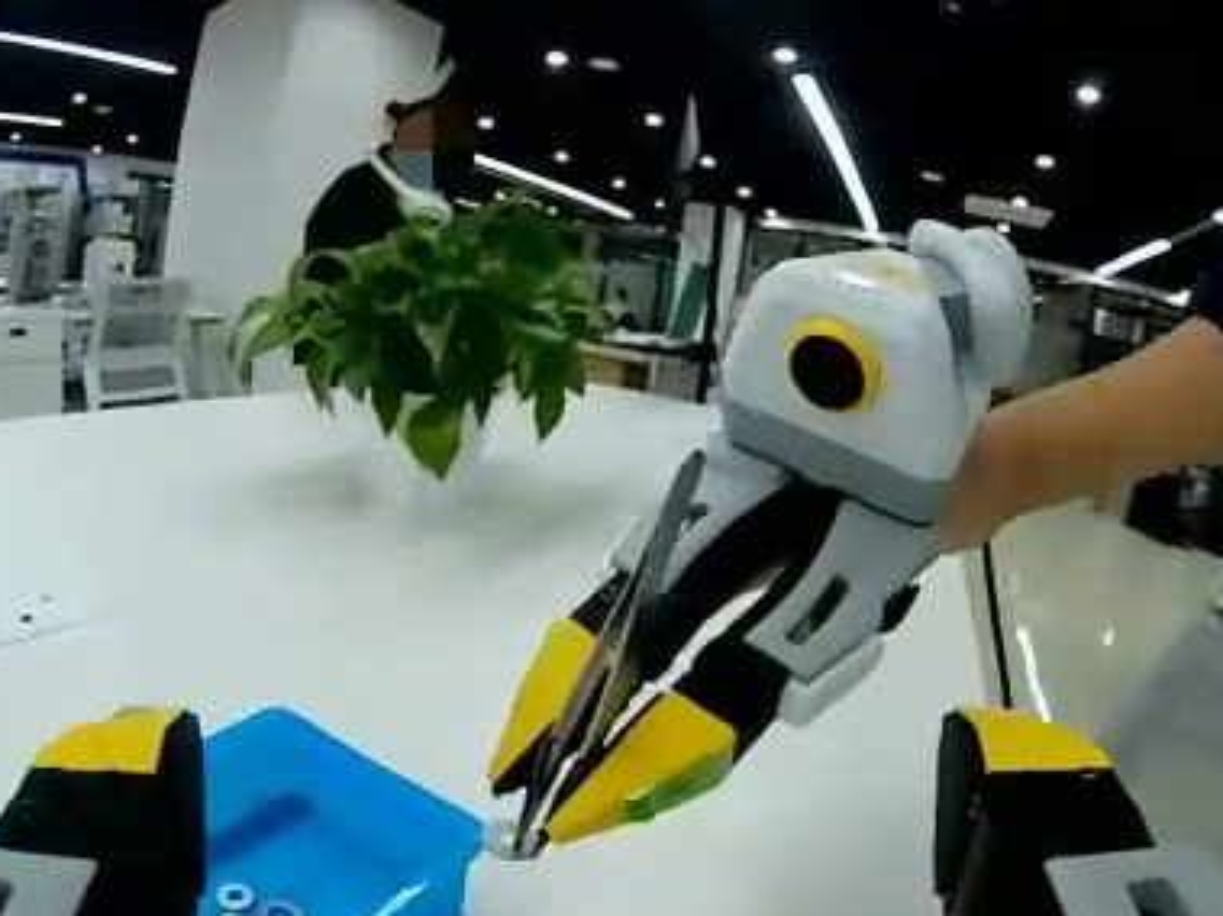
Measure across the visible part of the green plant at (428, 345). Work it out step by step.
Physical span ~ 33.3 cm
Endpoints: (310, 390), (591, 284)
Span in pixels = sqrt((591 - 310)**2 + (390 - 284)**2) = 300 px
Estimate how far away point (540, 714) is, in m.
0.158
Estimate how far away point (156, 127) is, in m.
4.748
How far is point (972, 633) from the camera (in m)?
0.539
